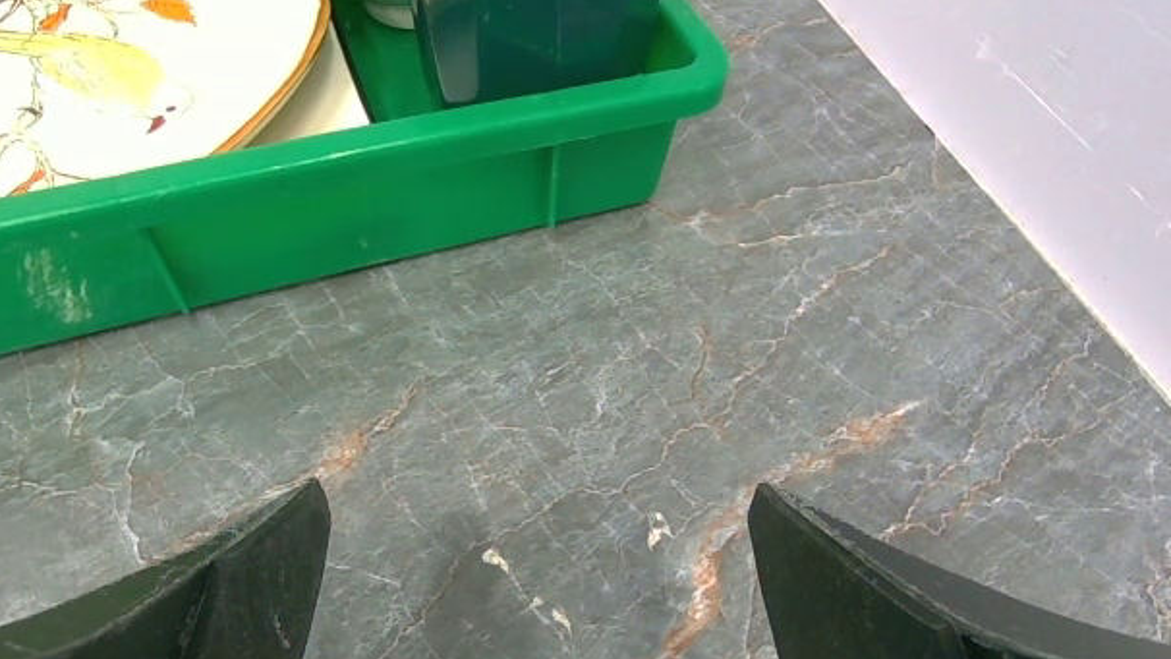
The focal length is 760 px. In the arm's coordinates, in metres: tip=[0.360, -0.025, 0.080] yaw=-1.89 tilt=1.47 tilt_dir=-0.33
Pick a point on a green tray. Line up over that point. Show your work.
Green tray: at (43, 267)
Where the gripper would land: (533, 615)
Offset right in the image ≈ -0.138 m
Offset up in the image ≈ 0.084 m
Image right, in the arm's axes = (cos(yaw), sin(yaw)) = (cos(-1.89), sin(-1.89)) = (-0.314, -0.949)
Image up, in the arm's axes = (-sin(yaw), cos(yaw)) = (0.949, -0.314)
Move = offset right × image right + offset up × image up = -0.138 × (-0.314, -0.949) + 0.084 × (0.949, -0.314) = (0.123, 0.105) m
Goal = tip + move = (0.360, -0.025) + (0.123, 0.105) = (0.483, 0.080) m
Distance to move = √(0.123² + 0.105²) = 0.162 m
Lined up already (within 0.02 m)? 0.162 ≥ 0.02, so no
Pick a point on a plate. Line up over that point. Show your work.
Plate: at (99, 55)
Where the gripper would land: (533, 615)
Offset right in the image ≈ -0.167 m
Offset up in the image ≈ 0.205 m
Image right, in the arm's axes = (cos(yaw), sin(yaw)) = (cos(-1.89), sin(-1.89)) = (-0.314, -0.949)
Image up, in the arm's axes = (-sin(yaw), cos(yaw)) = (0.949, -0.314)
Move = offset right × image right + offset up × image up = -0.167 × (-0.314, -0.949) + 0.205 × (0.949, -0.314) = (0.247, 0.094) m
Goal = tip + move = (0.360, -0.025) + (0.247, 0.094) = (0.607, 0.069) m
Distance to move = √(0.247² + 0.094²) = 0.264 m
Lined up already (within 0.02 m)? 0.264 ≥ 0.02, so no
